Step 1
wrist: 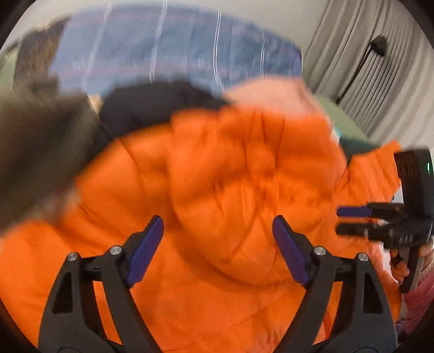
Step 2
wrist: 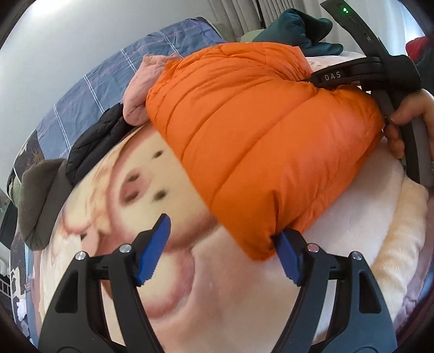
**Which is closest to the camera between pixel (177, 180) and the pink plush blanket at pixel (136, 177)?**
Pixel (177, 180)

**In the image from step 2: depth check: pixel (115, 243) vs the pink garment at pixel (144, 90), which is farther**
The pink garment at pixel (144, 90)

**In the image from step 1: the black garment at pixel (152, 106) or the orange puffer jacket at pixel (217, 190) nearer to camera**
The orange puffer jacket

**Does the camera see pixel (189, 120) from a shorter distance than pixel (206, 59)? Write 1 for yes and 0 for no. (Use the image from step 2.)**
1

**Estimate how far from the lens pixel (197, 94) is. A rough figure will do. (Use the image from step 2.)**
163 mm

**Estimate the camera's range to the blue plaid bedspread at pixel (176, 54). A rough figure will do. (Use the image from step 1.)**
636 mm

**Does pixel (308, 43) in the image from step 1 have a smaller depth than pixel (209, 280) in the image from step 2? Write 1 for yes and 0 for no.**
0

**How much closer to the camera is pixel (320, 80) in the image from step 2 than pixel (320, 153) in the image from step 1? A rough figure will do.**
86 mm

